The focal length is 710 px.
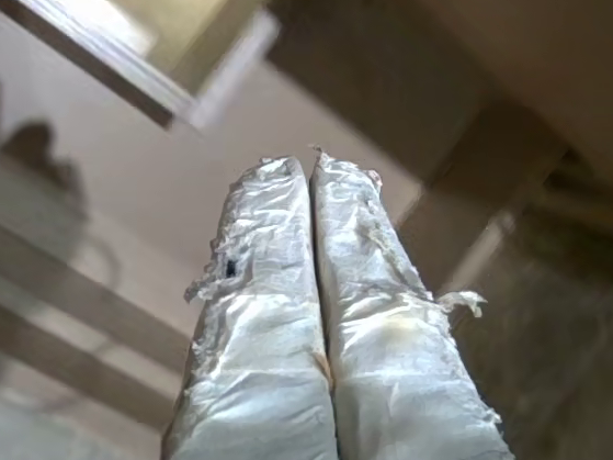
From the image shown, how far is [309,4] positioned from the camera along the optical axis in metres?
0.560

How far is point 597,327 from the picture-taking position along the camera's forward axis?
49.5 centimetres

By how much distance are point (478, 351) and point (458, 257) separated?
79mm

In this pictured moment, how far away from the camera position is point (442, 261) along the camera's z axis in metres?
0.612

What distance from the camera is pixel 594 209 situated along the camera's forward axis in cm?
53.4

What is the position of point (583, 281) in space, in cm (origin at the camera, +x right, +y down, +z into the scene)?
(19.5, 3.6, 51.7)

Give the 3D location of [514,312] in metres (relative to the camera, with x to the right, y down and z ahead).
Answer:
(0.158, 0.063, 0.557)

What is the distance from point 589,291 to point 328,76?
0.852 ft

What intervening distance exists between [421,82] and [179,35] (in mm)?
216

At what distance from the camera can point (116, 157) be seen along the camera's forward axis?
21.96 inches

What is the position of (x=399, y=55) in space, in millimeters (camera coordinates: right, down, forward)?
(77, -148, 603)

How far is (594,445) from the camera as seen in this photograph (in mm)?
462

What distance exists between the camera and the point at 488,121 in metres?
0.633

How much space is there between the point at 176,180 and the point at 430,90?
0.769 ft

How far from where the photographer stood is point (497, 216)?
0.584m

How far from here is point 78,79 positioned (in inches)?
20.54
